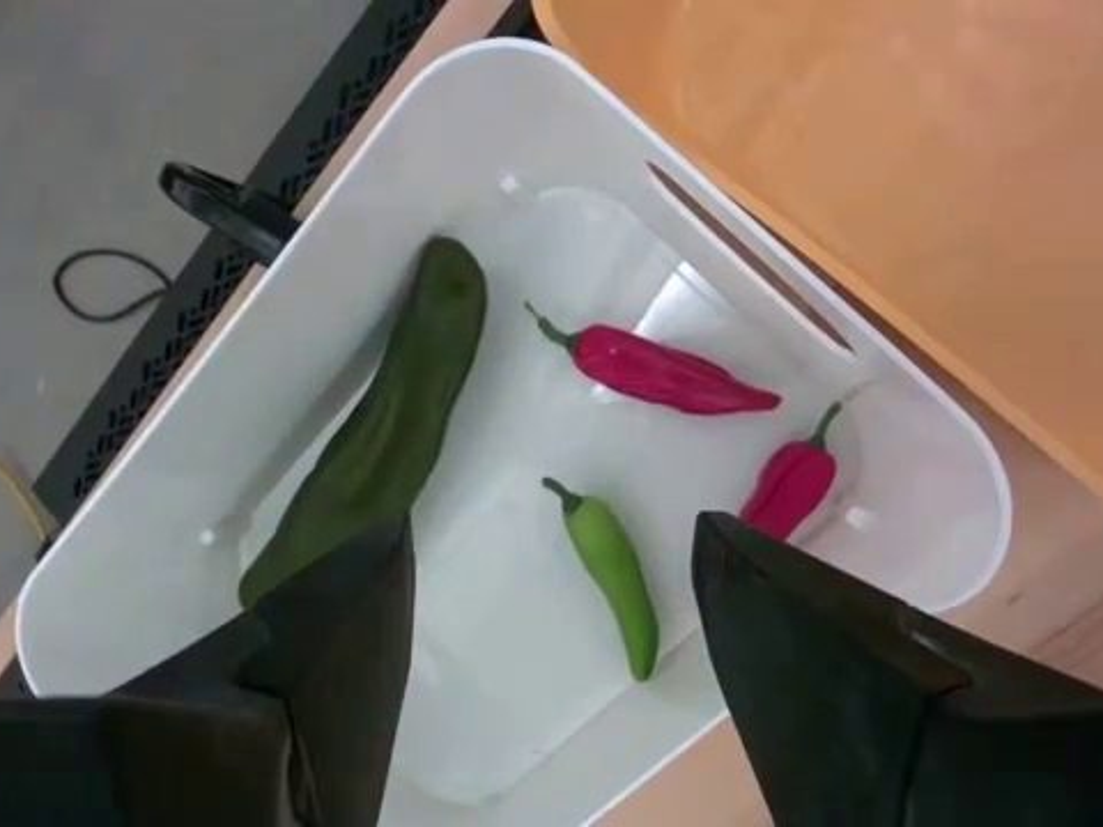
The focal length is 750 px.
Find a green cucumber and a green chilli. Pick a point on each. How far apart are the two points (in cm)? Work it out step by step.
Green cucumber: at (387, 426), depth ≈ 20.3 cm
Green chilli: at (614, 573), depth ≈ 20.9 cm
Difference in the image plane ≈ 7.5 cm
Depth difference = 20.9 - 20.3 = 0.6 cm
Straight-line distance = √(difference in the image plane² + depth difference²) = √(7.5² + 0.6²) = 7.5 cm
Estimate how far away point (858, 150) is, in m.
0.192
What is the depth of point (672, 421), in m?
0.211
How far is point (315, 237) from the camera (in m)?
0.155
